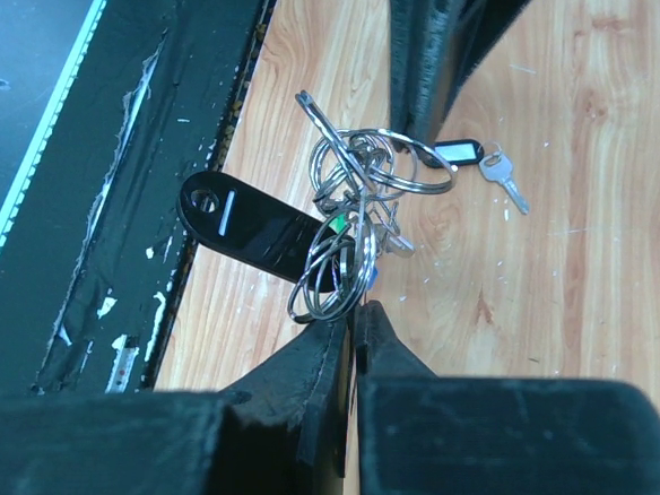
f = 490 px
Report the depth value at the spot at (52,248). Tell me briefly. Looks like 0.346 metres.
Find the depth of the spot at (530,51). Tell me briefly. About 0.392 metres.
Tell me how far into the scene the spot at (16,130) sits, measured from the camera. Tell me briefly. It's 0.375 metres away.
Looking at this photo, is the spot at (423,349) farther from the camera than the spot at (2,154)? nope
